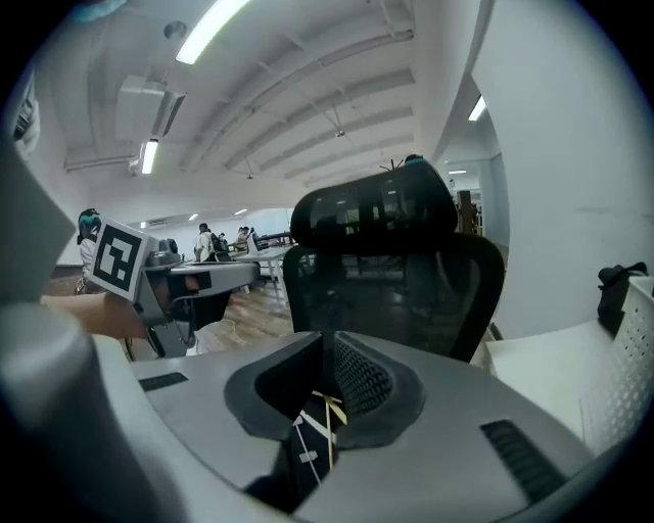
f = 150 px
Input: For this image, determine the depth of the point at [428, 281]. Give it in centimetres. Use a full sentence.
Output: The point at [428, 281] is at a depth of 30.9 cm.
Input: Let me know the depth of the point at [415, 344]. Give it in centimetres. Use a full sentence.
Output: The estimated depth of the point at [415, 344] from the camera is 32.3 cm.
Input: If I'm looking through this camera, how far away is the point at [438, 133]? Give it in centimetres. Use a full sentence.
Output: The distance from the camera to the point at [438, 133] is 179.3 cm.
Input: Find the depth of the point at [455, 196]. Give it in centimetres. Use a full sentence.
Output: The camera's distance to the point at [455, 196] comes out to 193.4 cm.
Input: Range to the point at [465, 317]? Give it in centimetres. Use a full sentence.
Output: In camera coordinates, the point at [465, 317] has a depth of 26.4 cm.
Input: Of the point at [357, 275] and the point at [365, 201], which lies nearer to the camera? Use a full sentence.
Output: Of the point at [365, 201] and the point at [357, 275], the one nearer the lens is the point at [365, 201].
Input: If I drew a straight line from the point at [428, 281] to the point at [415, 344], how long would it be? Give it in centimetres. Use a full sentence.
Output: The straight-line distance between the point at [428, 281] and the point at [415, 344] is 16.3 cm.
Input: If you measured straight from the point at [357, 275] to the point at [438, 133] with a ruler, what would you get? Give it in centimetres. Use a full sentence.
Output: The actual distance between the point at [357, 275] and the point at [438, 133] is close to 303.6 cm.
